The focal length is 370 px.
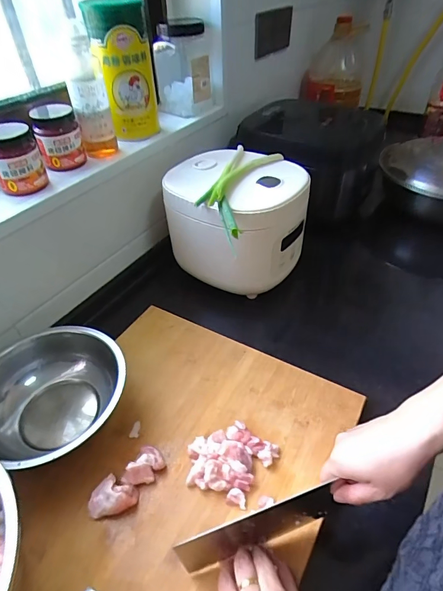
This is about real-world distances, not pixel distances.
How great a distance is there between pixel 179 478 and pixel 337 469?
19.7 cm

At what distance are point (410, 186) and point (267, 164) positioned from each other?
1.117 feet

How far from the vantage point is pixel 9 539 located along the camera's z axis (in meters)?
0.32

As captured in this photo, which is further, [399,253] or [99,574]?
[399,253]

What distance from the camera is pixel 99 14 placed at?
0.59m

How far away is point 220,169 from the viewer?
640 mm

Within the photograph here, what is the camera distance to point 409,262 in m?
0.88

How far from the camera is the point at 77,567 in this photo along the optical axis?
15.12 inches

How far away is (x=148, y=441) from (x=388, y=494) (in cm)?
28.7

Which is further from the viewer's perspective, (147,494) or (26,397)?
(26,397)

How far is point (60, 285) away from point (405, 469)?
58.6 centimetres

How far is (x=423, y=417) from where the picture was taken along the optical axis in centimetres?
32.2

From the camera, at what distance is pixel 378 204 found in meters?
0.91

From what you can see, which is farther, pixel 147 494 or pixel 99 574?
pixel 147 494

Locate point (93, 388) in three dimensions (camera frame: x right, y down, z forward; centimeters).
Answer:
(-18.7, 13.5, 54.0)

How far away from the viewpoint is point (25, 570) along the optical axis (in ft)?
1.26

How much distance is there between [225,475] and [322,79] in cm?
117.3

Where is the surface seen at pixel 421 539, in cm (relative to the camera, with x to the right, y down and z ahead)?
(14.0, 17.1, 26.0)

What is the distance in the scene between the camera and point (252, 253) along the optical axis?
23.62 inches

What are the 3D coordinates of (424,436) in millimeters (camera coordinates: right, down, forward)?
(171, 119, 312)

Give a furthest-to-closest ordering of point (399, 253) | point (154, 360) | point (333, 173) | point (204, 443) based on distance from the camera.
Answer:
point (399, 253)
point (333, 173)
point (154, 360)
point (204, 443)

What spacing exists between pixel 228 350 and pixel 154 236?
310mm

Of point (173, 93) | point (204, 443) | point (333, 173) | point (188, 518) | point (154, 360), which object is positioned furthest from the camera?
point (173, 93)
